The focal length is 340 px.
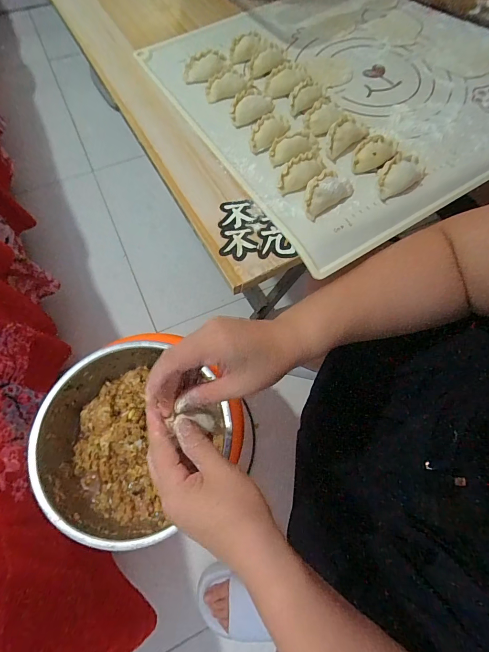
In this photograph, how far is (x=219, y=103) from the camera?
16.06 inches

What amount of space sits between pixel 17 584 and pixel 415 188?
639 millimetres

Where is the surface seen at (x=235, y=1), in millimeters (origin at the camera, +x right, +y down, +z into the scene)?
(-13, -474, 502)

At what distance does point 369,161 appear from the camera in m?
0.36

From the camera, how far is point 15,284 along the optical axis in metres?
0.71

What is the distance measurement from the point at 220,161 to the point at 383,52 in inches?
11.35

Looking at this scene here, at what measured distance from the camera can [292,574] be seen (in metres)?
0.23

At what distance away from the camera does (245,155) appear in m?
0.38

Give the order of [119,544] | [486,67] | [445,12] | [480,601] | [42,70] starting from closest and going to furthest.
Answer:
[480,601]
[119,544]
[486,67]
[445,12]
[42,70]

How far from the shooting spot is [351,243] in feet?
1.11

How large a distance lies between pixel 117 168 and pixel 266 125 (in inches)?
34.67

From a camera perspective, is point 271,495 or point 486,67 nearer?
point 486,67

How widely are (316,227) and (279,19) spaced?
363mm

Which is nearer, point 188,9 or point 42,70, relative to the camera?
point 188,9

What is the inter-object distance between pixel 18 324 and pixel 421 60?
2.414 ft

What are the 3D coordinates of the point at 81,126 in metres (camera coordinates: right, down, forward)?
(-0.567, -0.697, 1.201)

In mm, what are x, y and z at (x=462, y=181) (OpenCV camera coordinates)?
(235, -157, 372)

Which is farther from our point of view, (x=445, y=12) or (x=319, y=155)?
(x=445, y=12)

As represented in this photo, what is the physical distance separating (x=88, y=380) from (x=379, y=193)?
1.361 ft

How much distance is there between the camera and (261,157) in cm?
37.4

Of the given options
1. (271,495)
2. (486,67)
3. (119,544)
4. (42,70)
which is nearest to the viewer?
(119,544)

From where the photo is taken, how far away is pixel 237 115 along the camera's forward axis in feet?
1.28

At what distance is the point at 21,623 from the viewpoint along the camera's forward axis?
0.39 meters
